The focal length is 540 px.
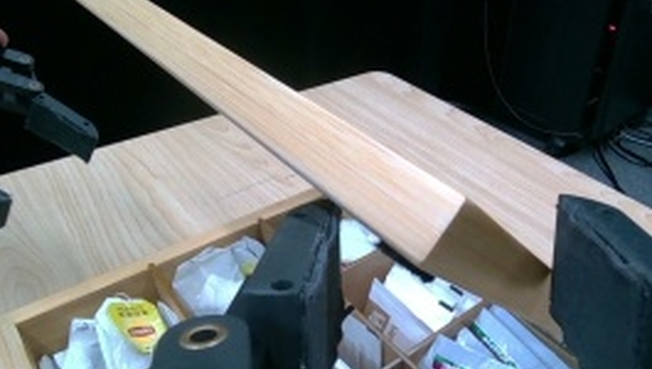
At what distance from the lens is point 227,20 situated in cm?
122.3

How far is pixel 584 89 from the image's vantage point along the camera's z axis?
163.7cm

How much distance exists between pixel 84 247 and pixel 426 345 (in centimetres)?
30.8

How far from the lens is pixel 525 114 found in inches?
71.93

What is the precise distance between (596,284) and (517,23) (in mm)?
1823

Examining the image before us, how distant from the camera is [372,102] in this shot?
0.650 m

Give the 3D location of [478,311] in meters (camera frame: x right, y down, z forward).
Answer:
(0.081, 0.067, 0.272)

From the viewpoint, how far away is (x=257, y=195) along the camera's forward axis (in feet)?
1.627

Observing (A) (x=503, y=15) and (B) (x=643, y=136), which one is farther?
(B) (x=643, y=136)

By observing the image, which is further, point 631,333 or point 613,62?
point 613,62

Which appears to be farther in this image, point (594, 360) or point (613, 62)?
point (613, 62)

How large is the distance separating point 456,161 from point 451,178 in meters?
0.033

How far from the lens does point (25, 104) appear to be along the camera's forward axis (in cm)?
33.0

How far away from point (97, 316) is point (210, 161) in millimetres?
278

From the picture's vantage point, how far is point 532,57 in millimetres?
1720

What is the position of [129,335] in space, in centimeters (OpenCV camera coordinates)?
(-9.7, 7.6, 27.9)

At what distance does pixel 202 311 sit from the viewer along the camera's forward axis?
0.307m
